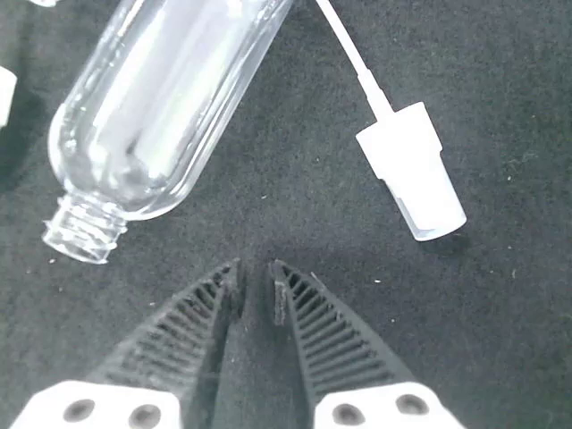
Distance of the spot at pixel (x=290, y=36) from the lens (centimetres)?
14.1 cm.
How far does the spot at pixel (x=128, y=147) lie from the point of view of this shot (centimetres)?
10.8 cm.
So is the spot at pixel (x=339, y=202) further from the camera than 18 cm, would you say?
Nope.
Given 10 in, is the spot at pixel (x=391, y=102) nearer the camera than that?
Yep.
